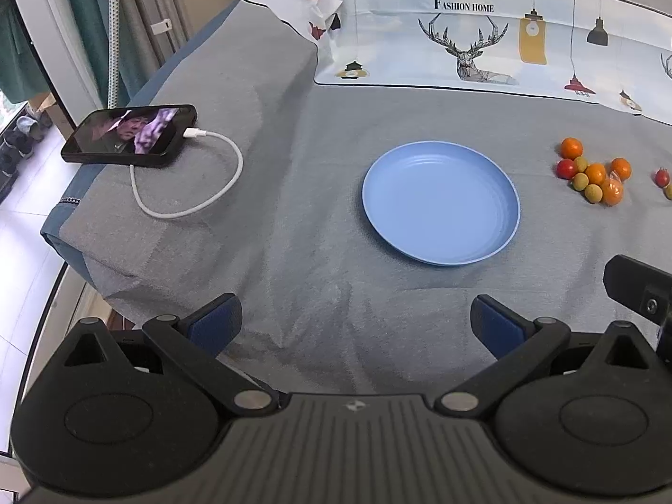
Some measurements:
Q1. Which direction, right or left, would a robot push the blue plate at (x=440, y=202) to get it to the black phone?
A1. Left

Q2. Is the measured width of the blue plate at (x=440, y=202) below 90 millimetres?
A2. No

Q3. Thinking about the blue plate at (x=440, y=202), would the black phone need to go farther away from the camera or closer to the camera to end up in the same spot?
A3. Farther

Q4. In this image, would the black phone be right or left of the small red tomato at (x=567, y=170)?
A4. Left

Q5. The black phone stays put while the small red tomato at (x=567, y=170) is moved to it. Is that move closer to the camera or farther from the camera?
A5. Closer

